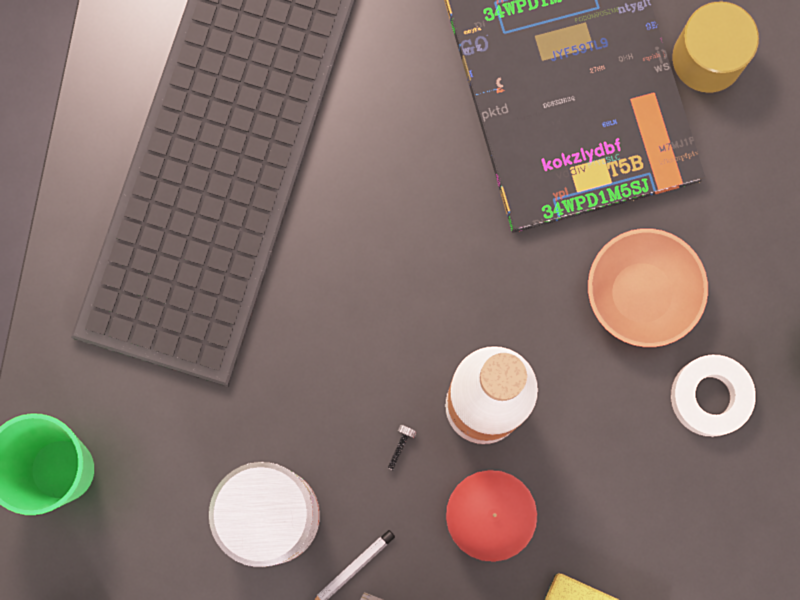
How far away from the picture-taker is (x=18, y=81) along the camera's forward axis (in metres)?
2.048

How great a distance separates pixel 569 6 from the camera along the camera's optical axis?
4.059 feet

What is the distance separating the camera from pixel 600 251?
1191 mm

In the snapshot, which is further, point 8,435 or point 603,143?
point 603,143

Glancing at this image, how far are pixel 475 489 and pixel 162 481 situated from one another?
0.819 feet

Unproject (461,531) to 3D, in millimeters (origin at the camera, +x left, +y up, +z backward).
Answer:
(-46, -173, -1136)

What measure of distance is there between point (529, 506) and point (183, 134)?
0.403 meters

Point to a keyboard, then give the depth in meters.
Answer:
(212, 182), 1.213 meters

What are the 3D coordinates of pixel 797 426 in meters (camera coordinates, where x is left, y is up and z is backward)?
(-0.314, -0.100, -1.201)

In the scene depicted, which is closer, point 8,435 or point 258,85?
point 8,435

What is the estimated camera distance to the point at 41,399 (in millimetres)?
1203

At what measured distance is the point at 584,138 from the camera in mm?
1220

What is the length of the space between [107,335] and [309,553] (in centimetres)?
23.4

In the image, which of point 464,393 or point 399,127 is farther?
point 399,127

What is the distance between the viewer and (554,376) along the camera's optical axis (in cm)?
120.7

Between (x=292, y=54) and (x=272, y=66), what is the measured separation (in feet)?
0.062

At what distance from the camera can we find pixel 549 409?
120.3 cm

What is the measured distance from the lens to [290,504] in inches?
42.59
